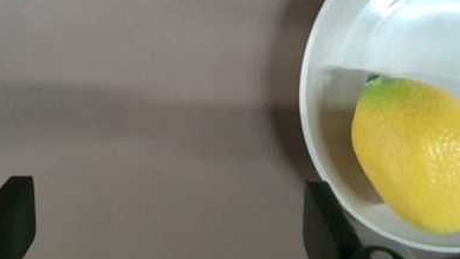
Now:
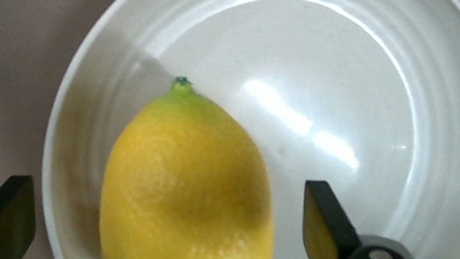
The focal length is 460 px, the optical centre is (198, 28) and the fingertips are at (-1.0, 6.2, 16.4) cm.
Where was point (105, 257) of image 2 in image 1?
[392, 203]
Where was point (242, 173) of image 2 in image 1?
[452, 119]
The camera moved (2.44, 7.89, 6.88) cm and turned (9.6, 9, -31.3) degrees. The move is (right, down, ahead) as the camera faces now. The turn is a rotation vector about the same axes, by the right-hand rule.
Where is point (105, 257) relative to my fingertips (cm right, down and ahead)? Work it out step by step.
Same point in image 1: (392, 203)
Lens distortion: small
With the camera's turn undone = (392, 203) rotated by (-9.6, -9, 31.3) degrees = (184, 350)
Parallax in y = 350 - 257 = 93 px
Pixels from centre = 350 - 28 = 322 px
Depth = (focal length * move down - pixels from centre * move ahead) / parallax = (460 * 7.89 - 322 * 6.88) / 93 = (3629.4 - 2215.36) / 93 = 1414.04 / 93 = 15.2 cm
Right of the camera = (x - centre x) * depth / focal length = (105 - 198) * 15.2 / 460 = -3.1 cm
Down from the camera = (y - centre y) * depth / focal length = (257 - 28) * 15.2 / 460 = 7.6 cm
From the fingertips = (right, down, depth) - fingertips = (-3.1, 7.6, 15.2) - (-1.0, 6.2, 16.4) = (-2.1, 1.4, -1.2) cm
Would closing now pinch that exact spot? maybe
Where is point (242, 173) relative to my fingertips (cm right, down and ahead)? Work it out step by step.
Same point in image 1: (452, 119)
Lens distortion: small
With the camera's turn undone = (452, 119) rotated by (-9.6, -9, 31.3) degrees = (279, 294)
Parallax in y = 294 - 173 = 121 px
Pixels from centre = 294 - 28 = 266 px
Depth = (focal length * move down - pixels from centre * move ahead) / parallax = (460 * 7.89 - 266 * 6.88) / 121 = (3629.4 - 1830.08) / 121 = 1799.32 / 121 = 14.9 cm
Right of the camera = (x - centre x) * depth / focal length = (242 - 198) * 14.9 / 460 = 1.4 cm
Down from the camera = (y - centre y) * depth / focal length = (173 - 28) * 14.9 / 460 = 4.7 cm
From the fingertips = (right, down, depth) - fingertips = (1.4, 4.7, 14.9) - (-1.0, 6.2, 16.4) = (2.4, -1.5, -1.5) cm
Would closing now pinch that exact spot? maybe
